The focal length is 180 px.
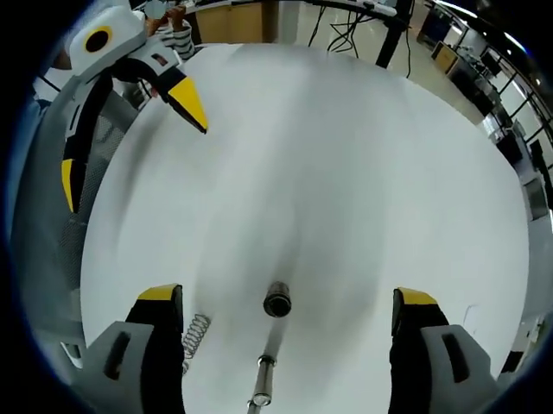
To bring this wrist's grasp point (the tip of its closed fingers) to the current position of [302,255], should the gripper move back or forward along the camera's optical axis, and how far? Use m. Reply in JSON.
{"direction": "forward", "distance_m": 0.024}

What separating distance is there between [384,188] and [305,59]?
26.2cm

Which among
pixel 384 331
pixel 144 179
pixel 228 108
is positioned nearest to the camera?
pixel 384 331

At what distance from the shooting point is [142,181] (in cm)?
16.5

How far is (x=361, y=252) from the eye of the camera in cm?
15.1

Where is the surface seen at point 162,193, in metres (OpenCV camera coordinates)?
(-0.127, -0.018, 0.161)

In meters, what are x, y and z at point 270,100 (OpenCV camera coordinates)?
(-0.018, -0.139, 0.201)

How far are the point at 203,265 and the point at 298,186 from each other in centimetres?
11.1

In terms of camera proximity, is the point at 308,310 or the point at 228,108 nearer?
the point at 308,310

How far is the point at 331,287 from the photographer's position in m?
0.141

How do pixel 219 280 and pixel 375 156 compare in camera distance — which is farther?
pixel 375 156

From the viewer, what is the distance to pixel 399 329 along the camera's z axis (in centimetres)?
6.1

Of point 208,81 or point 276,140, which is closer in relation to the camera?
point 276,140

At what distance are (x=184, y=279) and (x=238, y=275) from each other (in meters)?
0.052

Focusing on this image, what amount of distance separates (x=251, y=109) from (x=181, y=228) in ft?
0.513

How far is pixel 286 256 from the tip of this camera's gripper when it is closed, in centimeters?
3.3

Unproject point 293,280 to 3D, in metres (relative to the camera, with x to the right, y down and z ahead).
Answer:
(0.008, 0.058, 0.143)

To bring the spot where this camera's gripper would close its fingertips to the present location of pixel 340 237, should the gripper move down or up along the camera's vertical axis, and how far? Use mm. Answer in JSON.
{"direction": "up", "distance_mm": 38}

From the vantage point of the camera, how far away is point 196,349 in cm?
11.8

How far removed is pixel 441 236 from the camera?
15.7cm

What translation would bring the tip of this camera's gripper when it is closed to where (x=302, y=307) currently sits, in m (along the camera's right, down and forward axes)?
(0.011, 0.019, 0.011)

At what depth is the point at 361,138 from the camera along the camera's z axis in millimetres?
188

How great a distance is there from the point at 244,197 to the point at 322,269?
0.093 meters

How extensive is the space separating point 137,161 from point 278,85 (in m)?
0.214

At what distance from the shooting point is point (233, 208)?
0.159 metres

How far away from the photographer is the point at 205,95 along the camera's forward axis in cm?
20.6

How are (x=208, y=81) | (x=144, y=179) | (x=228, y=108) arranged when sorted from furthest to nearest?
1. (x=208, y=81)
2. (x=228, y=108)
3. (x=144, y=179)
